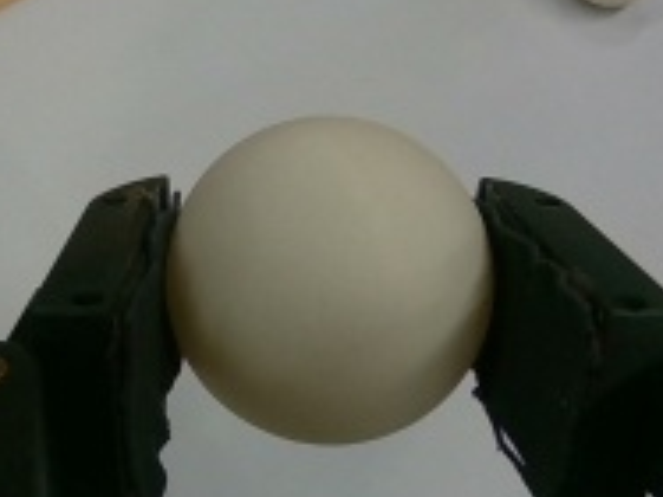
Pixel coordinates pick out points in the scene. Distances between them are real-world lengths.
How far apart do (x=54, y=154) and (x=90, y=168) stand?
0.057 ft

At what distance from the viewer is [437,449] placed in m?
0.266

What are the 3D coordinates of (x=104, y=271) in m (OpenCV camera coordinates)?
(-0.024, 0.002, 0.081)

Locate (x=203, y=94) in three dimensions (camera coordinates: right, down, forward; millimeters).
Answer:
(-57, -68, 334)

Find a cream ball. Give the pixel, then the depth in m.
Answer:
(327, 278), 0.083 m

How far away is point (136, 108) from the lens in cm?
32.8

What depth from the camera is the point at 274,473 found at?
0.258m

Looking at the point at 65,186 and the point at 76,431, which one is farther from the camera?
the point at 65,186

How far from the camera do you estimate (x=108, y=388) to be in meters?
0.074

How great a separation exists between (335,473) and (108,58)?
0.208m

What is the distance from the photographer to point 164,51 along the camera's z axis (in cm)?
34.5

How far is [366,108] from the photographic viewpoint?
33.5 cm

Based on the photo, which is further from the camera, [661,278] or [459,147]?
[459,147]

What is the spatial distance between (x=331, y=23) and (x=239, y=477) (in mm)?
211

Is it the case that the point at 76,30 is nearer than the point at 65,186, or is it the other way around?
the point at 65,186

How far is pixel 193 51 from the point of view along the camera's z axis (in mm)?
346

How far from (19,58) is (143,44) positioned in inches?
2.27

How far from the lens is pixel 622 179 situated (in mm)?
325
